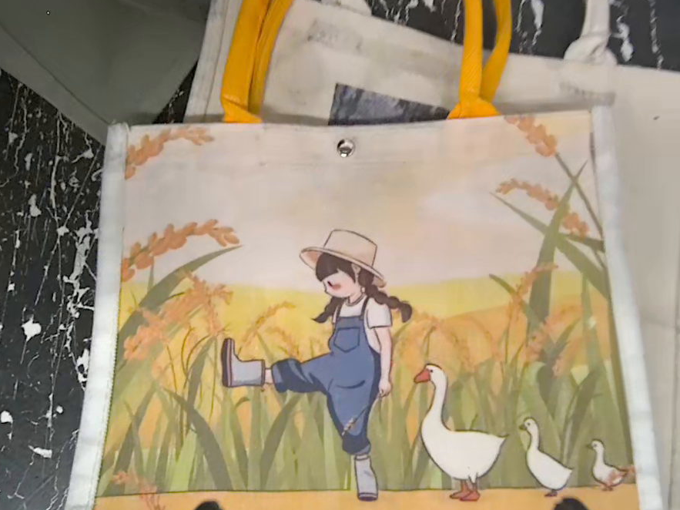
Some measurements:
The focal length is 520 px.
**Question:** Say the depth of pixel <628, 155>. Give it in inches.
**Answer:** It's 13.1 in away.

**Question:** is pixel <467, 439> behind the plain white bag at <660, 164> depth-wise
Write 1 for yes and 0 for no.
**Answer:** 0

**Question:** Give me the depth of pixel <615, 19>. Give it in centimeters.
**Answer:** I'd say 37.6 cm.

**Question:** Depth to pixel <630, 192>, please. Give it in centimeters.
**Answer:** Pixel <630, 192> sits about 33.2 cm away.

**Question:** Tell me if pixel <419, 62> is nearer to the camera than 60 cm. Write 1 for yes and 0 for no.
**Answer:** 1

